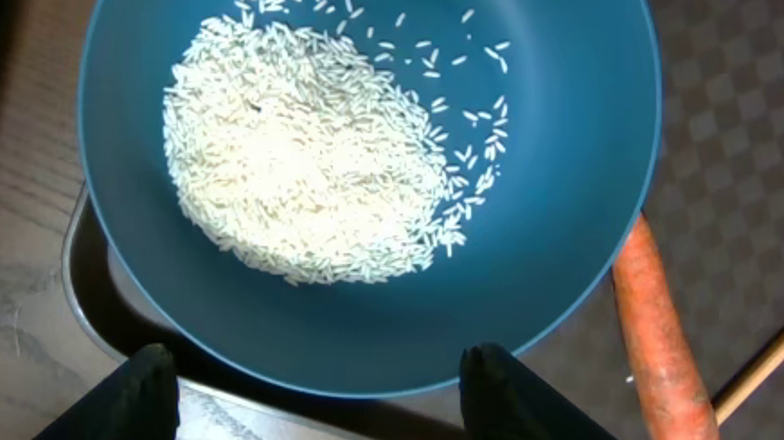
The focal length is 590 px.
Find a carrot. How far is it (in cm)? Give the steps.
Pixel: (669, 385)
Opposite edges: (630, 358), (683, 340)
Apparent size = √((683 − 630)² + (358 − 340)²) = 56 px
Real size ≈ 2.3 cm
Depth = focal length × real size / apparent size = 590 × 2.3 / 56 = 24.2 cm
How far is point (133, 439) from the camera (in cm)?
7.4
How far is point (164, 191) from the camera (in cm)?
22.9
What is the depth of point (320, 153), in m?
0.24
